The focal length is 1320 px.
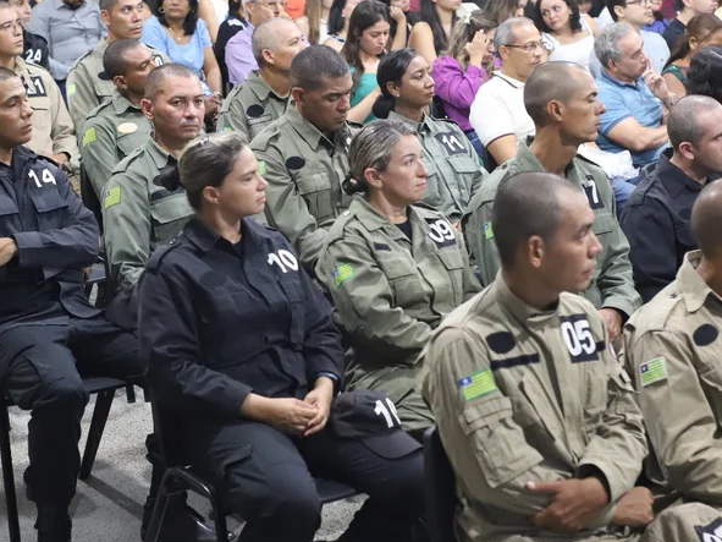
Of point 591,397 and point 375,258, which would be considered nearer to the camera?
point 591,397

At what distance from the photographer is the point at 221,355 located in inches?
120

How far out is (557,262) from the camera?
250 centimetres

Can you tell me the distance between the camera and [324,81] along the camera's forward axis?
419 centimetres

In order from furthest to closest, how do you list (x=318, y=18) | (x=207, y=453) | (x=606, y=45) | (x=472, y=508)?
1. (x=318, y=18)
2. (x=606, y=45)
3. (x=207, y=453)
4. (x=472, y=508)

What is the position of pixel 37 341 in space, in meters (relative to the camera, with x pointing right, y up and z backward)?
(-0.86, -0.19, -3.49)

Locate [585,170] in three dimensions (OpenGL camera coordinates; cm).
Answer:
(65, 29, -387)

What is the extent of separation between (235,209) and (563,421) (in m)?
1.01

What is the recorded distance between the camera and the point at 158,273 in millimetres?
3030

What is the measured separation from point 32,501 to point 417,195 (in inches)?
51.4

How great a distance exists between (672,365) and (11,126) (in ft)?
6.72

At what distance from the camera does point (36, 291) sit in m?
3.71

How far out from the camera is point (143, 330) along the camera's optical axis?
3.00 metres

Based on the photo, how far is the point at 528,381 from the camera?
248 centimetres

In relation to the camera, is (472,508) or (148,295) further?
(148,295)

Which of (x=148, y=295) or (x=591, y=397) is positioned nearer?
(x=591, y=397)

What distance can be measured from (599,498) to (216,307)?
3.35 feet

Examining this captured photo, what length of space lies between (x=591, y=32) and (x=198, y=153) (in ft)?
17.4

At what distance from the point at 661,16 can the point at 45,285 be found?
6.83m

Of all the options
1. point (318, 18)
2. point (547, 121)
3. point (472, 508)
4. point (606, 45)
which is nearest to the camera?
point (472, 508)

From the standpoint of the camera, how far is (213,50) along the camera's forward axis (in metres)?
6.99

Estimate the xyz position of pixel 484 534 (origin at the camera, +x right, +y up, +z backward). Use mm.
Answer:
(229, -489, -2462)

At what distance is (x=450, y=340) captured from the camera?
247 cm
